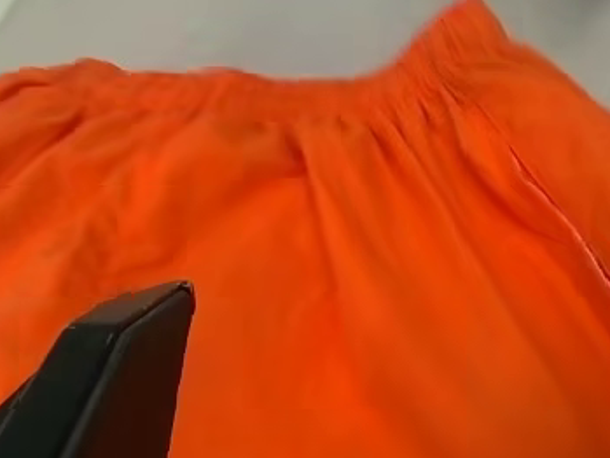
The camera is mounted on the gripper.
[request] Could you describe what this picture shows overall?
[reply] A bright orange garment with a gathered, elastic-looking waistband is spread over a pale grey surface and fills most of the view. A dark gripper finger reaches in from the lower left corner. The picture is a little blurry, and soft folds run down the fabric from the waistband.
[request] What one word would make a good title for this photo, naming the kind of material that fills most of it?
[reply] Fabric
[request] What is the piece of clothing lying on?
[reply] A pale grey surface
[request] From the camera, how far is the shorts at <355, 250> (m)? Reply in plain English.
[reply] Depth: 0.226m.
